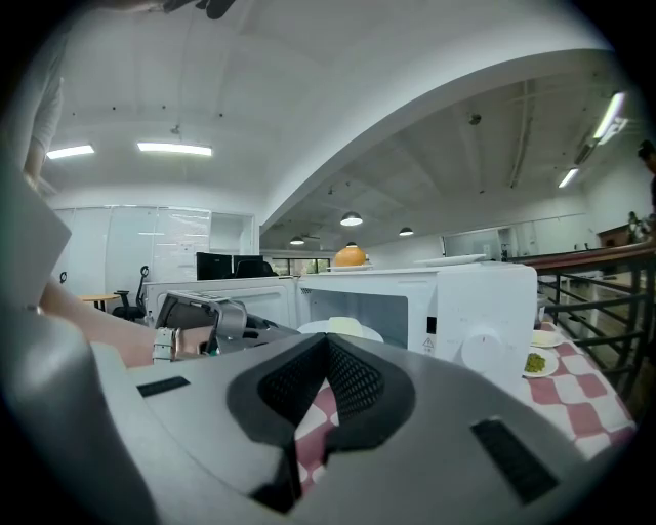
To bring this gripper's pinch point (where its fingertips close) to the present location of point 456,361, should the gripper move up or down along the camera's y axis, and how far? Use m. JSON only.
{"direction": "down", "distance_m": 0.054}

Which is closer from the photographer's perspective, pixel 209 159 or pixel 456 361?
pixel 456 361

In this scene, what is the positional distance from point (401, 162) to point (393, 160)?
200mm

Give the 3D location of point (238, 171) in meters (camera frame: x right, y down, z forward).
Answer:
(-2.043, -2.004, 2.909)

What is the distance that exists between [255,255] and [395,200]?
164.03 inches

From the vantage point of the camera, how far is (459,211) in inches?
144.14

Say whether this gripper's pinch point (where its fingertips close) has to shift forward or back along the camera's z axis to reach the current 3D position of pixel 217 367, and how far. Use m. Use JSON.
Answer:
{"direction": "back", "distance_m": 0.053}

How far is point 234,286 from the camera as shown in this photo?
314 mm

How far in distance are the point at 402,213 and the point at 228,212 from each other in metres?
5.186

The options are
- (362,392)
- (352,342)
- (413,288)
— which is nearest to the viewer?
(362,392)

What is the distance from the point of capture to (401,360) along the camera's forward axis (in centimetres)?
6.6

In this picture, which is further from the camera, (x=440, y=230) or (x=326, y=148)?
(x=440, y=230)

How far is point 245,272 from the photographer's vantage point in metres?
1.206

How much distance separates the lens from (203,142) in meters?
2.030

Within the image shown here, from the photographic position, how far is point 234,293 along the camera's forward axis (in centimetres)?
31.1

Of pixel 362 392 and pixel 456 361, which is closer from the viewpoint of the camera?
pixel 362 392

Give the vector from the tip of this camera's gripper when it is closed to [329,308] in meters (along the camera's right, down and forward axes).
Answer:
(0.008, 0.100, 0.380)

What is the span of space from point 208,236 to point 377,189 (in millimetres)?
4118

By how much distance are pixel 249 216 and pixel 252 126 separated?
1.808 metres

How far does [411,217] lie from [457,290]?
5.527 metres

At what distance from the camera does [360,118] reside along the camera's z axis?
1093mm

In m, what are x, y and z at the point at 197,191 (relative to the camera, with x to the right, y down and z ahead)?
(-2.693, -1.421, 2.436)

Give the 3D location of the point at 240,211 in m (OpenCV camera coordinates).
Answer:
(-1.896, -1.047, 2.962)

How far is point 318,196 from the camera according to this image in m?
3.887

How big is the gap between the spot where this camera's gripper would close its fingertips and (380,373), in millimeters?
57

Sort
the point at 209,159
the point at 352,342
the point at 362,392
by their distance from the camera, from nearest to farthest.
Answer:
the point at 362,392 → the point at 352,342 → the point at 209,159

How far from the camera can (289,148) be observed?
2.213 meters
